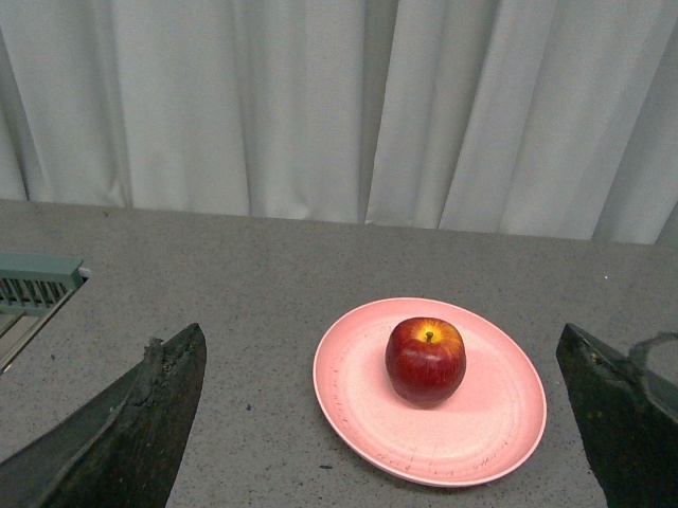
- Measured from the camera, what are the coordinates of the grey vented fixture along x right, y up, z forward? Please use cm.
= (-42.7, -3.3, 59.8)
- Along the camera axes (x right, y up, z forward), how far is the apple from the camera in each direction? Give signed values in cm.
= (7.8, -8.7, 38.0)
